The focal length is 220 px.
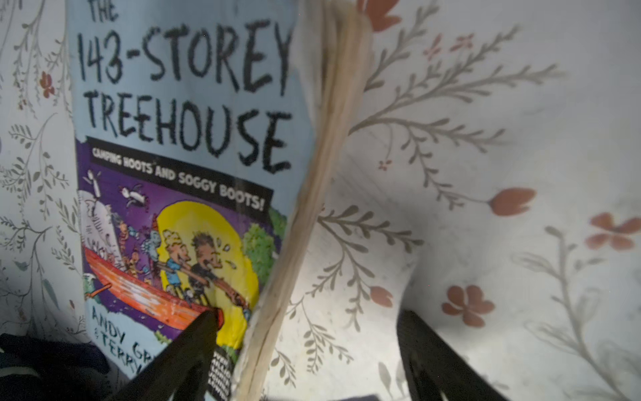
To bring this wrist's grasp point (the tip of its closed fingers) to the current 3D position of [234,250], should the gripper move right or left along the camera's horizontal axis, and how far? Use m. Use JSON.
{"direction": "left", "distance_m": 0.029}

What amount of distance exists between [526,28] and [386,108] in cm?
4.1

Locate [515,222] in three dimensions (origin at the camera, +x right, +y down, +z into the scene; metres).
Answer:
(0.068, 0.009, 0.074)

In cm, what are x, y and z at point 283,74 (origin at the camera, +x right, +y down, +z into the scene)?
(-0.9, -3.9, 7.7)

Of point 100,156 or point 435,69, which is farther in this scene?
point 100,156

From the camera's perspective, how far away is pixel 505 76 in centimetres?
6.7

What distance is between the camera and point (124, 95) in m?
0.095

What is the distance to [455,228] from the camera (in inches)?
3.19

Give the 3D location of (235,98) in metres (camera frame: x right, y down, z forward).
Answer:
(-0.027, -0.033, 0.082)

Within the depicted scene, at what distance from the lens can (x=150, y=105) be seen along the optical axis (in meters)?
0.091

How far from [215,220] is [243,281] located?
0.026 metres

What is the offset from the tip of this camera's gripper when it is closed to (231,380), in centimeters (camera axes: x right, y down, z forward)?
(-3.3, 2.6, 0.5)

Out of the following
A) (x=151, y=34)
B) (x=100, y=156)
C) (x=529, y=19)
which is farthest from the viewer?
(x=100, y=156)

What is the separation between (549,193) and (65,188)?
267 millimetres

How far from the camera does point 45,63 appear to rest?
138mm

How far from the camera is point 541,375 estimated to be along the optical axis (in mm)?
82

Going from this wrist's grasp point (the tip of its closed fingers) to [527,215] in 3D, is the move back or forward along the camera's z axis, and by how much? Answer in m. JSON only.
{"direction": "back", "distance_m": 0.021}

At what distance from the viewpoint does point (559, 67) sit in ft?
0.207

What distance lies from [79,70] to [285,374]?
182 mm

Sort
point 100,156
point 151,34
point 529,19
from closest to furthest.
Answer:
1. point 529,19
2. point 151,34
3. point 100,156

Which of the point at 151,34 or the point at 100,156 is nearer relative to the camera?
the point at 151,34

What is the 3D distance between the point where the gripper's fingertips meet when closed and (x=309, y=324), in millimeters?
22

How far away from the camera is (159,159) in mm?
95

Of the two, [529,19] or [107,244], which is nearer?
[529,19]

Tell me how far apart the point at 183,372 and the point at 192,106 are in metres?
0.084

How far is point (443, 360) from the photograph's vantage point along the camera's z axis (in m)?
0.069

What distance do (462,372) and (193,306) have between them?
0.105 meters
